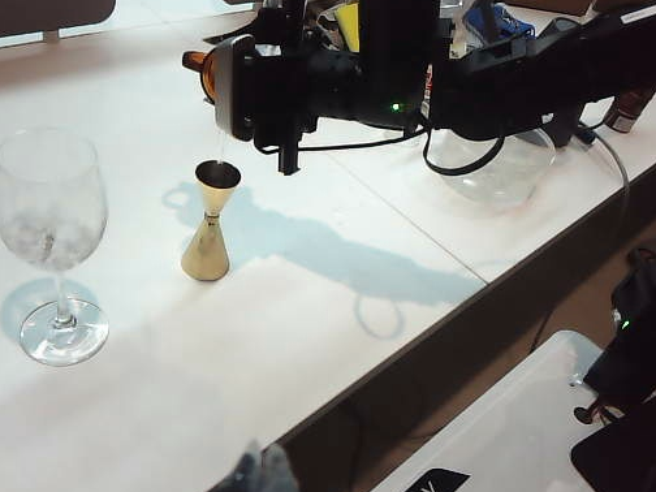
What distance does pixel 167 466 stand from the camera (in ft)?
1.575

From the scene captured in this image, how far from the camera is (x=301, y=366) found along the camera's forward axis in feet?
1.895

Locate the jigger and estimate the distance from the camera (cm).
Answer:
[210,240], 60.7 cm

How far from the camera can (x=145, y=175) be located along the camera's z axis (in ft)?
2.376

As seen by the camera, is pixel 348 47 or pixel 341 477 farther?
pixel 341 477

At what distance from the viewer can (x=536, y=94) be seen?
449 mm

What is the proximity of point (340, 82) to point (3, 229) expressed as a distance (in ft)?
0.910

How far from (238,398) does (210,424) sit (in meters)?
0.036

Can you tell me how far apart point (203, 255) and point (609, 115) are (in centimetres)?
85.5

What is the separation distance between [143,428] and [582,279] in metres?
1.717

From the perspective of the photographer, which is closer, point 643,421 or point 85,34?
point 643,421

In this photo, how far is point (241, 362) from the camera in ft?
1.855

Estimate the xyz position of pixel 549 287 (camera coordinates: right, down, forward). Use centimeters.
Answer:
(68.9, 12.7, 185.3)

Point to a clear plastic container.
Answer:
[492, 172]

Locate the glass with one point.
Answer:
(51, 232)

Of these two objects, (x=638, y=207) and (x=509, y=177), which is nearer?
(x=509, y=177)

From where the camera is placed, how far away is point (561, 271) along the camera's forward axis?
191.8 cm

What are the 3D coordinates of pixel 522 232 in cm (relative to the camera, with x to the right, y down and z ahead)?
(26.7, -1.9, 81.6)

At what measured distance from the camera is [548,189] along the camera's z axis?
0.912 meters

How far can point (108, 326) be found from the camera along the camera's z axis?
56.0 cm
